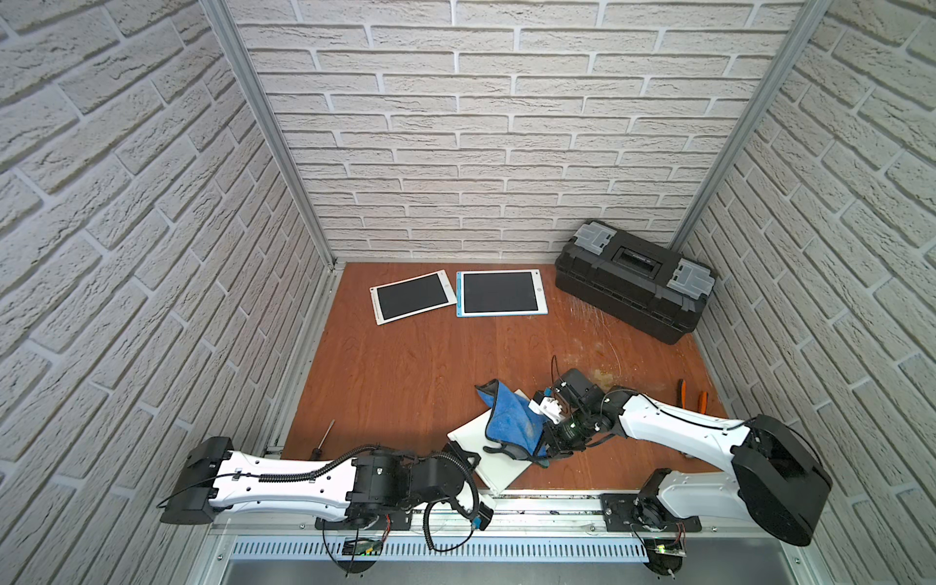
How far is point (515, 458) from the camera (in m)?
0.76
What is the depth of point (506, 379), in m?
0.97
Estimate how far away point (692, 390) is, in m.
0.94
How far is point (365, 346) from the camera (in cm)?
102.0
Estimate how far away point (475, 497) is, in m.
0.56
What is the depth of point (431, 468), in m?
0.54
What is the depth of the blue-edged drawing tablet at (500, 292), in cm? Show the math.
Edge pixels: (455, 294), (545, 291)
Actual size ≈ 29.1 cm
Size in the image = sqrt((545 - 455)^2 + (294 - 291)^2) = 90 px
Focal length ≈ 350 px
Distance from the camera = focal length * actual size / size in the image = 350 * 29.1 / 90 = 113.2 cm
